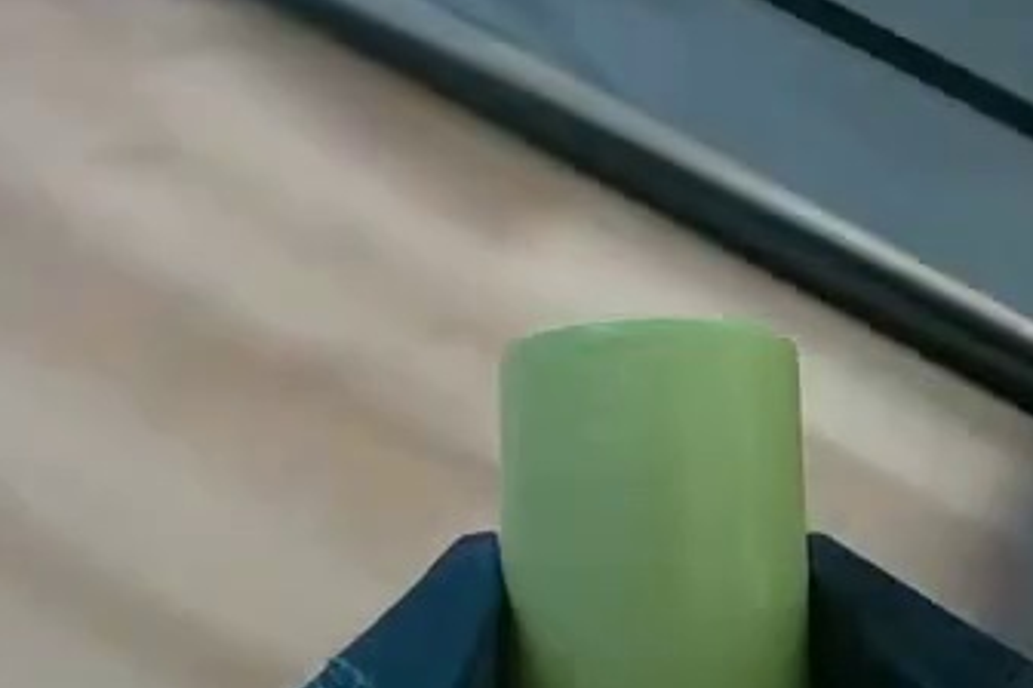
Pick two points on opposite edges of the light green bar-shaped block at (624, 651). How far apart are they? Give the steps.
True span ≈ 2.6 cm
Edges: (522, 655), (808, 644)
Span in the image = √((808 - 522)² + (655 - 644)²) = 286 px
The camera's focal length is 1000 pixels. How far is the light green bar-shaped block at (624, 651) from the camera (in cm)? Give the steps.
Distance = focal length × true span / span in the image = 1000 × 2.6 / 286 = 9.1 cm
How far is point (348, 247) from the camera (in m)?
0.390
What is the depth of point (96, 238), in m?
0.380
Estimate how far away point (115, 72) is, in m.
0.411
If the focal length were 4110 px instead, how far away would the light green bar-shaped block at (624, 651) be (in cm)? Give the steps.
Distance = focal length × true span / span in the image = 4110 × 2.6 / 286 = 37.4 cm
